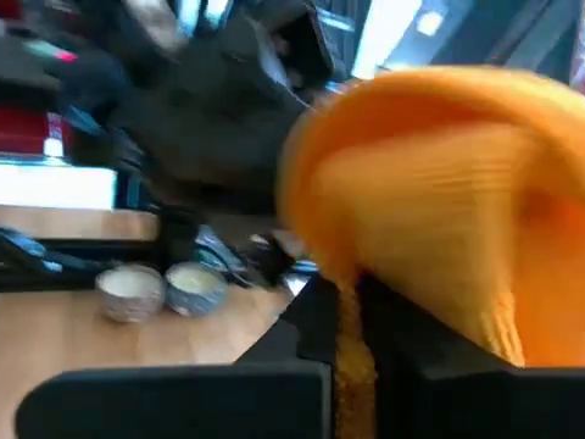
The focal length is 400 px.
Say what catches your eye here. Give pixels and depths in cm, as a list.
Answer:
- cloth (355,320): 8.6 cm

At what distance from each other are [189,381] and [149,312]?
1.368 ft

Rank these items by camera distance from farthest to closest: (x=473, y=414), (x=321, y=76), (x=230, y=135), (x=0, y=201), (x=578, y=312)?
(x=0, y=201) → (x=321, y=76) → (x=230, y=135) → (x=578, y=312) → (x=473, y=414)

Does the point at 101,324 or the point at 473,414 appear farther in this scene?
the point at 101,324

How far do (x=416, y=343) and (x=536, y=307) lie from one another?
0.049 m

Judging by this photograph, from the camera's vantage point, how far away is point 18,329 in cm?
37.5

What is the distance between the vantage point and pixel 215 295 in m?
0.447

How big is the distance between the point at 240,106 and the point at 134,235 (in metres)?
0.441

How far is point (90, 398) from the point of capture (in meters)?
0.036

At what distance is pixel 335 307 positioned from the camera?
0.262 ft

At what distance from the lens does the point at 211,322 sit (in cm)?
44.1

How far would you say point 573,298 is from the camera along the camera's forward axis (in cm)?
9.1

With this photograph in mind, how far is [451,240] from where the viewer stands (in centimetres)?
8.2

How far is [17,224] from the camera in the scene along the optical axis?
0.518m

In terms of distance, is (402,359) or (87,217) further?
(87,217)

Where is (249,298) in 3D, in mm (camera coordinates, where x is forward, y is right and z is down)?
(498, -53, 98)

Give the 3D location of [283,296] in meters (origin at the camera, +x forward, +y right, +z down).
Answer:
(0.517, -0.011, 0.101)

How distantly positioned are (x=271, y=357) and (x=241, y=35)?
12.6 cm
